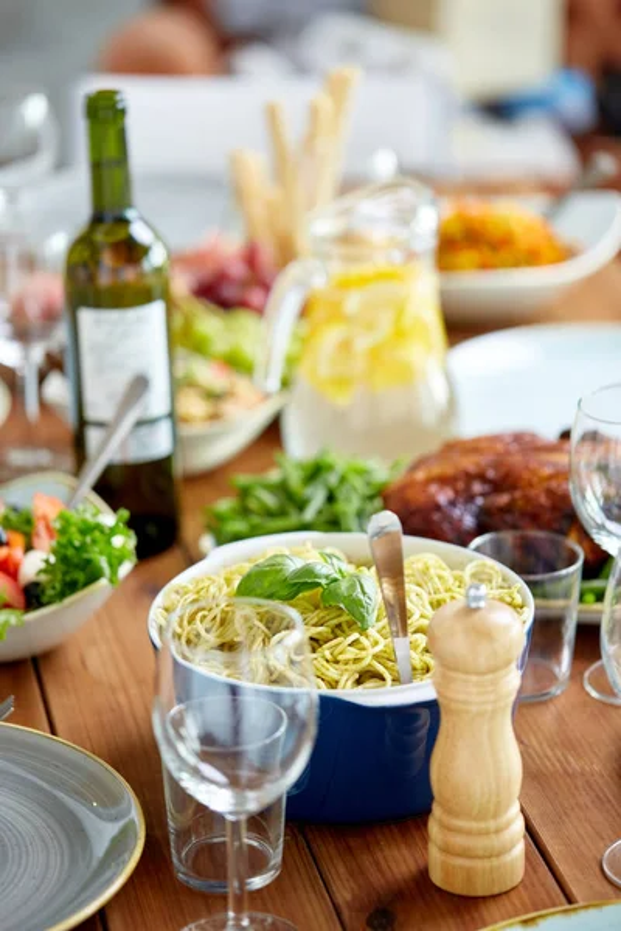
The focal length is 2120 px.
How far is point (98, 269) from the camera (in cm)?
142.8
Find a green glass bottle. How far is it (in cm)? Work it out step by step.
Pixel: (121, 332)
Opposite edges: (103, 90), (145, 556)
Size in pixels = √((145 - 103)² + (556 - 90)²) = 468 px
True size ≈ 31.6 cm
Depth = focal length · true size / size in pixels = 2120 · 31.6 / 468 = 143.1 cm
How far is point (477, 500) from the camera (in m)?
1.370
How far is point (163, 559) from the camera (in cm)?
148.0
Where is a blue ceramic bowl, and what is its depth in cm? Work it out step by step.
Pixel: (360, 722)
Opposite edges: (305, 532), (392, 818)
Size in pixels = √((392 - 305)² + (818 - 532)²) = 299 px
True size ≈ 15.6 cm
Depth = focal length · true size / size in pixels = 2120 · 15.6 / 299 = 110.6 cm
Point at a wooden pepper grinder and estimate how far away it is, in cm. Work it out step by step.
Pixel: (475, 748)
Opposite edges: (475, 584), (475, 894)
Size in pixels = 894 - 584 = 310 px
True size ≈ 15.5 cm
Depth = focal length · true size / size in pixels = 2120 · 15.5 / 310 = 106.0 cm
